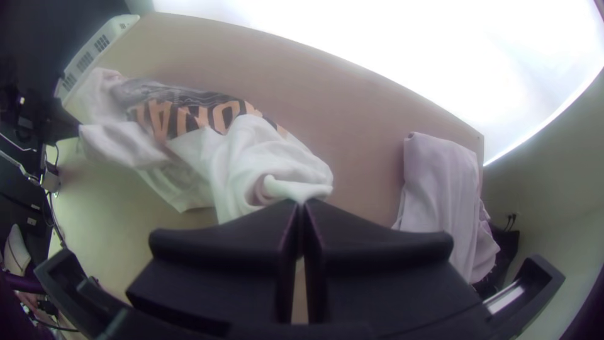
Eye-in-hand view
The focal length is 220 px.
I'd like the distance from the camera to point <411, 223>. I need it in inches. A rough figure will do. -> 11 inches
Range to point <393, 215> (inches)? A rough figure will do. -> 12 inches
Tell me the distance from the viewpoint to point <386, 136>. I need it in inches. A rough figure will do. -> 15 inches
depth of point <185, 39>
I need it in inches. A rough figure will do. -> 19 inches
How far does point <411, 223> sit from point <473, 144> (inches)? A rough figure will do. -> 11 inches
How far is point <257, 58> from where the picture was taken (inches)? A rough figure will do. -> 18 inches
